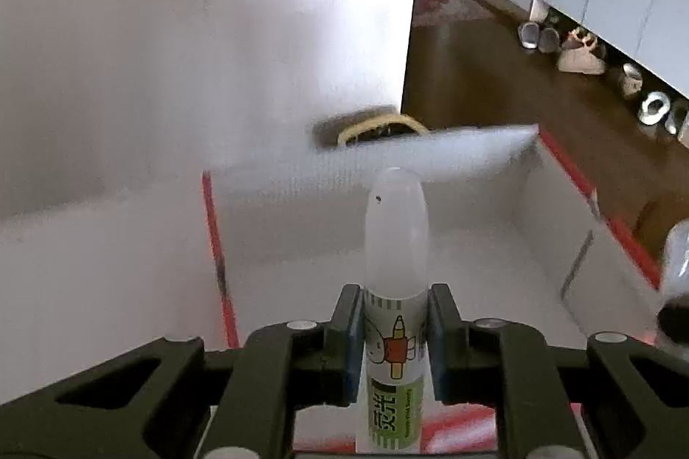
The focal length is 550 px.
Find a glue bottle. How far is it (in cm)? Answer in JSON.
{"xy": [397, 215], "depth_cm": 12.0}
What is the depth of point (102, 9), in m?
0.90
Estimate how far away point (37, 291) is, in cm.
37.3
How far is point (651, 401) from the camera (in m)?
0.07
